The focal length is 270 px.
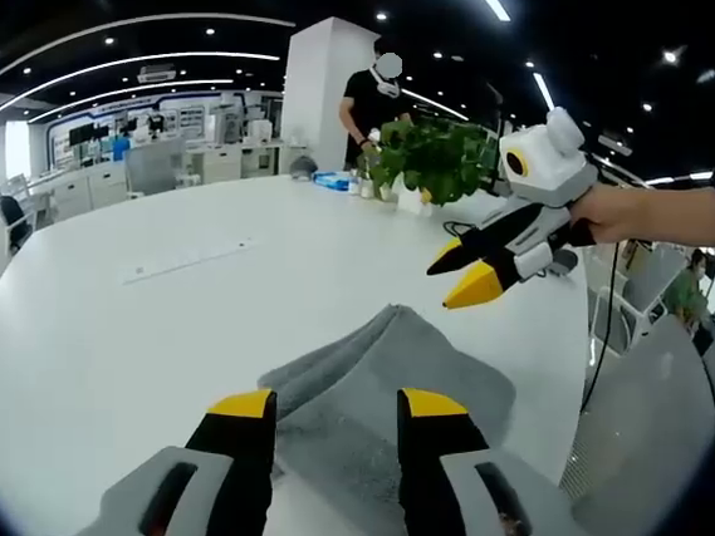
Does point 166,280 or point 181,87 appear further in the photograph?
point 181,87

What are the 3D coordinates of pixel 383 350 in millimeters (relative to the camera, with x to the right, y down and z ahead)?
(24, 73, 228)

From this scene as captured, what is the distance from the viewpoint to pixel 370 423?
0.167 meters

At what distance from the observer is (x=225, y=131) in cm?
277.3

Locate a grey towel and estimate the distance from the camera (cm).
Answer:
(376, 387), 19.7 cm

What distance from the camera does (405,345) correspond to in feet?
0.765

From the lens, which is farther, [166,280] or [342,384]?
[166,280]

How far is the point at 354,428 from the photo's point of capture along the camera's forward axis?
162 millimetres

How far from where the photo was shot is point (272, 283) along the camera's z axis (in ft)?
1.231

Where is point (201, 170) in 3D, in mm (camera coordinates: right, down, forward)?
(-1505, -965, 2155)

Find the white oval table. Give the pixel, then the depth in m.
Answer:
(143,330), 0.242 m

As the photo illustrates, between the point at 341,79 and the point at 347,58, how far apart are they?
0.359m

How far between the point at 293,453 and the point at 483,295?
183mm

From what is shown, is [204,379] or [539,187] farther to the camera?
[204,379]

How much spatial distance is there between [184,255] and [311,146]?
293.8cm

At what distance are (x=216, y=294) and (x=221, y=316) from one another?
0.051 metres

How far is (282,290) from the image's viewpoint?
364 mm

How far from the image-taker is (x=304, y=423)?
0.162 meters

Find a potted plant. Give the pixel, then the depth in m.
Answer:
(432, 155), 0.651 m

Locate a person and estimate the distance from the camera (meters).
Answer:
[370,92], 1.404 meters

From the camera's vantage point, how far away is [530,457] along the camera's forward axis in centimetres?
17.0
